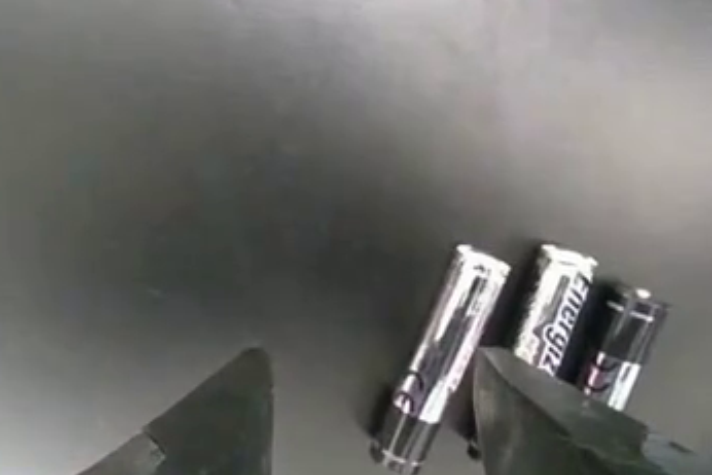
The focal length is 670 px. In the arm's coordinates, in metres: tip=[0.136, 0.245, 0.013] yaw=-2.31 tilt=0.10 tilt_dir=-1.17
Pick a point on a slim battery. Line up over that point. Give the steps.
Slim battery: at (478, 272)
Going straight down, the gripper lands at: (355, 326)
Gap right in the picture: about 0.024 m
Gap up in the picture: about 0.011 m
Picture right, in the arm's axes = (cos(yaw), sin(yaw)) = (cos(-2.31), sin(-2.31)) = (-0.674, -0.739)
Picture up, in the arm's axes = (-sin(yaw), cos(yaw)) = (0.739, -0.674)
Move = gap right * picture right + gap up * picture up = 0.024 * (-0.674, -0.739) + 0.011 * (0.739, -0.674) = (-0.008, -0.025) m
Target = tip + move = (0.136, 0.245) + (-0.008, -0.025) = (0.128, 0.220) m
Length of the move = sqrt((-0.008)^2 + (-0.025)^2) = 0.026 m
Lined up to begin with (within 0.02 m)? 0.026 >= 0.02, so no
